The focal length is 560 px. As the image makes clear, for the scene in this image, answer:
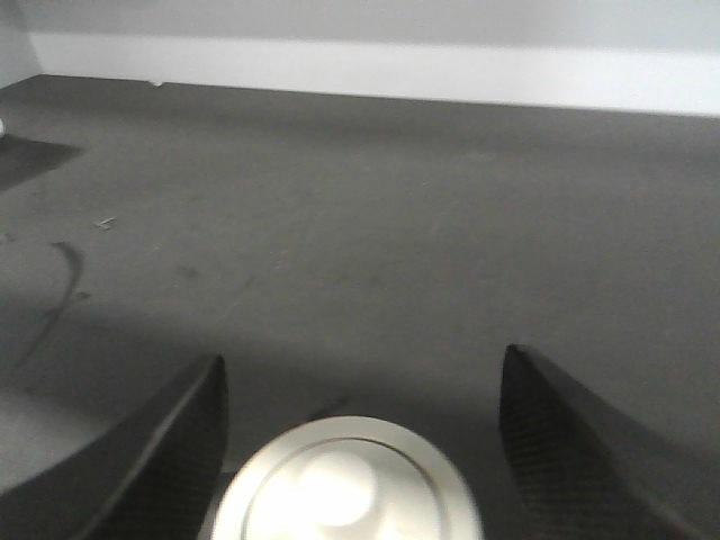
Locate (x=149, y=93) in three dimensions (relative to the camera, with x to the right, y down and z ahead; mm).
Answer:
(-312, -234, 828)

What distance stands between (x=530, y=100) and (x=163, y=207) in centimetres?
44.8

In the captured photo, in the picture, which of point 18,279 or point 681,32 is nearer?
point 18,279

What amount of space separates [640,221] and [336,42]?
1.486ft

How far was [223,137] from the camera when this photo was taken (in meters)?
0.666

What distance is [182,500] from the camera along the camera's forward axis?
0.299ft

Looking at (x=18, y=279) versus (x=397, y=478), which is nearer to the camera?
(x=397, y=478)

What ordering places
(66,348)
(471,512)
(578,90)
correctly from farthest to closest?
(578,90), (66,348), (471,512)

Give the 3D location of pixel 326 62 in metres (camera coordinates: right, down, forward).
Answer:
(-0.045, -0.255, 0.752)

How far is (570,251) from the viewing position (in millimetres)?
427

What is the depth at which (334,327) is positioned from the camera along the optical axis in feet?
1.213

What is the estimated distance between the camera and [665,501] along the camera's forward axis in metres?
0.066

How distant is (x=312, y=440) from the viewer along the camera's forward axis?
0.631ft

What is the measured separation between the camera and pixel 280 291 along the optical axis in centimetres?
40.7

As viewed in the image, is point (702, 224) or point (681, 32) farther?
point (681, 32)

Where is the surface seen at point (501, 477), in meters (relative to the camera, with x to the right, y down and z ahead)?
(0.069, 0.111, 0.273)

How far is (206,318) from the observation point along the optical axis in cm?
38.7

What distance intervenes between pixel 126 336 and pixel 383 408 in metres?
0.185

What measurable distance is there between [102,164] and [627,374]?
55.5cm

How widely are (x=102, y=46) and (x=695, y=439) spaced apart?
0.923 meters

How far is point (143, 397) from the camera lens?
330mm

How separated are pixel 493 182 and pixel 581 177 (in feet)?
0.268

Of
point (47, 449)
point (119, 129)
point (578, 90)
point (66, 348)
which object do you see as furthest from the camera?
point (119, 129)
